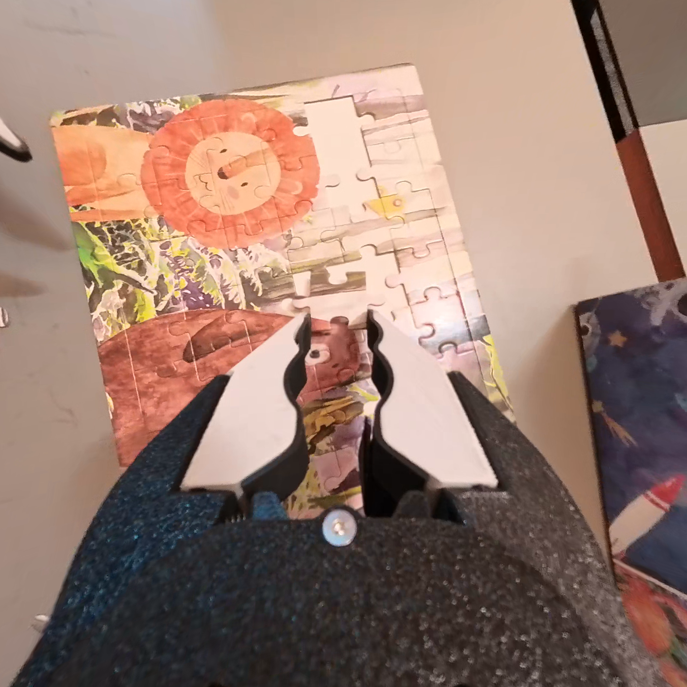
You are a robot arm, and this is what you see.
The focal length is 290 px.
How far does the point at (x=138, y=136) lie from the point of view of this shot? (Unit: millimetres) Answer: 166 millimetres
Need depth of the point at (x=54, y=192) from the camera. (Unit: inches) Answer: 6.3 inches
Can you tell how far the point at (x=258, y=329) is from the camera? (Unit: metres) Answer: 0.162 metres
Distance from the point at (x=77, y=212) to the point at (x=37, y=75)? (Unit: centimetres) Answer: 8.4 centimetres
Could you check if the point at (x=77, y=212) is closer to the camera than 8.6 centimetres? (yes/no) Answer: No
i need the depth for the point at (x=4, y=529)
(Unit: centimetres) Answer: 14.3 centimetres
